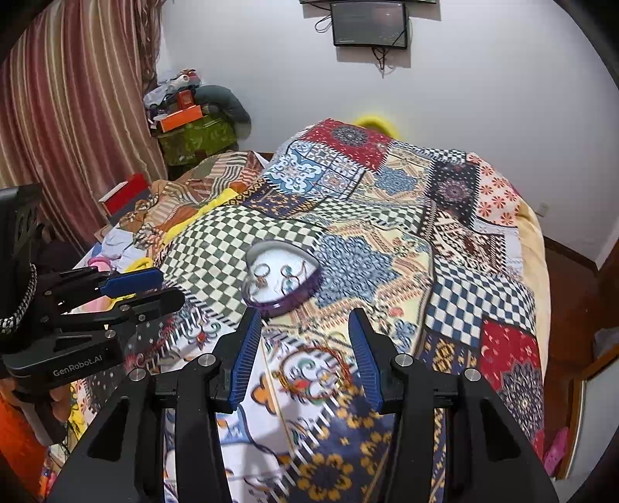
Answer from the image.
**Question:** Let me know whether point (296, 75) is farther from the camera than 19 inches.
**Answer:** yes

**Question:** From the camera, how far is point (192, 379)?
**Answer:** Point (192, 379) sits about 6.6 centimeters away.

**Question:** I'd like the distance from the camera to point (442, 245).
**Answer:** Roughly 36.3 centimeters from the viewpoint.

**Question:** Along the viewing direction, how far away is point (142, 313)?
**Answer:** Estimated at 13.0 centimeters.

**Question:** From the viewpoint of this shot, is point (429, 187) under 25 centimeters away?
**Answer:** no

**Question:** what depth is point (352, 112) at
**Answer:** It's roughly 121.9 centimeters from the lens.

